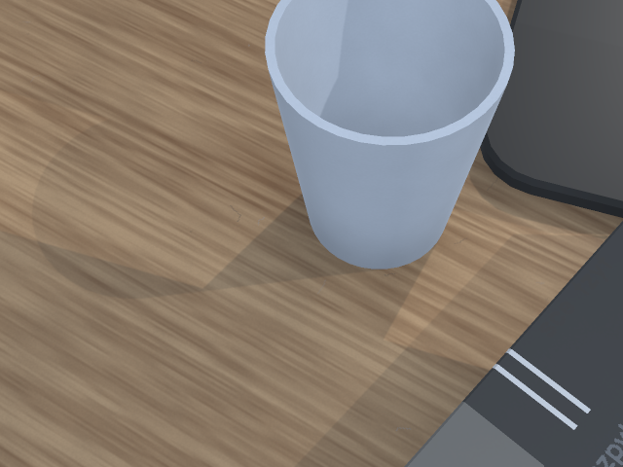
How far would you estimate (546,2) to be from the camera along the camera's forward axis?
1.460ft

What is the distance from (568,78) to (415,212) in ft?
0.376

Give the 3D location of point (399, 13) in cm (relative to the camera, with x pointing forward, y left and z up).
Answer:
(35.9, -3.0, 7.5)

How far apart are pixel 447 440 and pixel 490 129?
157mm

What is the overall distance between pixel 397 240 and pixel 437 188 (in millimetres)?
36

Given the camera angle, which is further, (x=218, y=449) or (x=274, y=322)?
(x=274, y=322)

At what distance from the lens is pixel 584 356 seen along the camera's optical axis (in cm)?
30.6

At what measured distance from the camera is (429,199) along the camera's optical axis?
0.346 m

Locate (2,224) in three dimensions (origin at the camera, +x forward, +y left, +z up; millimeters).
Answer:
(406, 118, 4)

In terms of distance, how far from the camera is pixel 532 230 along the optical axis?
40.1 cm

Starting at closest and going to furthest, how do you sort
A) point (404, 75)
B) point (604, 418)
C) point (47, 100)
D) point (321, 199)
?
point (604, 418), point (321, 199), point (404, 75), point (47, 100)

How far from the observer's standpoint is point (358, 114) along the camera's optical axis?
0.397 metres

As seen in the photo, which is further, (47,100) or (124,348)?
(47,100)

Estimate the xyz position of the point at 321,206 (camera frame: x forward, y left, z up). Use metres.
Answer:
(0.363, -0.003, 0.009)

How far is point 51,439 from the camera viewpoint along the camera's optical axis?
363mm

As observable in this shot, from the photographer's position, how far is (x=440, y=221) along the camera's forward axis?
0.374m

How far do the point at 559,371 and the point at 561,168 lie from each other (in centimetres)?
12.0

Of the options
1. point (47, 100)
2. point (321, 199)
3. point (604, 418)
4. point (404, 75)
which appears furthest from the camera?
point (47, 100)

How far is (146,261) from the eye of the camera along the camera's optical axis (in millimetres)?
397

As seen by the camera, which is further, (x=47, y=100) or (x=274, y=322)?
(x=47, y=100)

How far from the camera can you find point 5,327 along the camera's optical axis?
0.384 metres

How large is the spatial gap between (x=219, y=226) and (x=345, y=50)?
0.084m

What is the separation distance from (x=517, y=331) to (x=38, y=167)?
0.195 meters
